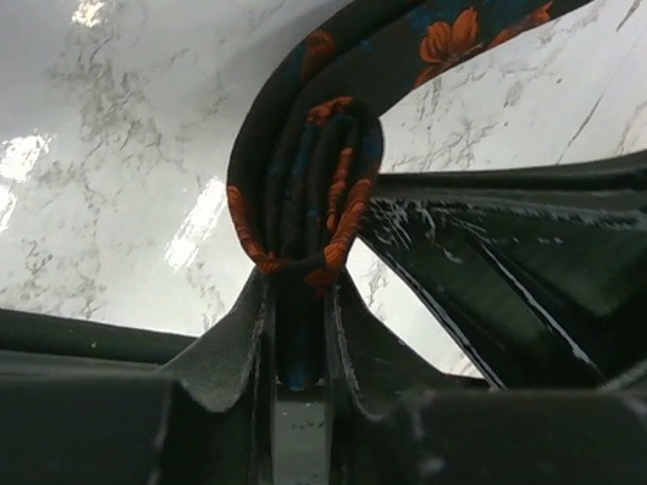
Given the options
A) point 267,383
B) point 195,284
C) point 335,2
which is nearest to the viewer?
point 267,383

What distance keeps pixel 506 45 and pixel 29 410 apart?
0.270m

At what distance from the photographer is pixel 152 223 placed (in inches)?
7.85

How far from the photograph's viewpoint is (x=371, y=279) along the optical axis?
29.7 centimetres

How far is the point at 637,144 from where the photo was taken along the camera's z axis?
1.327 ft

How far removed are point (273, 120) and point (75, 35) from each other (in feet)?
0.196

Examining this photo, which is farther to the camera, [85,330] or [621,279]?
[85,330]

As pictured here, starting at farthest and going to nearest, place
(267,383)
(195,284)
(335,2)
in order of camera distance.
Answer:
(195,284), (335,2), (267,383)

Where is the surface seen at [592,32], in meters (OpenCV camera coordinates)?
(0.144, -0.113, 0.298)

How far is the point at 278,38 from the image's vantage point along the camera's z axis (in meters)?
0.189

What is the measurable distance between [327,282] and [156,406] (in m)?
0.094

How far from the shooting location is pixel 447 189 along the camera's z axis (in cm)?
15.6

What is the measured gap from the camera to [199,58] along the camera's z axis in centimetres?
17.6

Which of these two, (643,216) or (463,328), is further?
(463,328)

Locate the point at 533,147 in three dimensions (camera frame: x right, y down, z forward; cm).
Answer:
(12.0, -5.5, 32.3)

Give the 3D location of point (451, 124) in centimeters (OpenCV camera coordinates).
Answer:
(6.1, -5.7, 26.9)

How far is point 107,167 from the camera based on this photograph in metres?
0.178

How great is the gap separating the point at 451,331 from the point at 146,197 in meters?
0.109

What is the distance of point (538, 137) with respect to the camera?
0.320m

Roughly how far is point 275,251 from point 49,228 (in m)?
0.088

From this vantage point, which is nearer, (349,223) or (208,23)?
(349,223)

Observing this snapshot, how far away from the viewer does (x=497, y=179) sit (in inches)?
6.35

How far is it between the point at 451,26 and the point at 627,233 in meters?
0.112
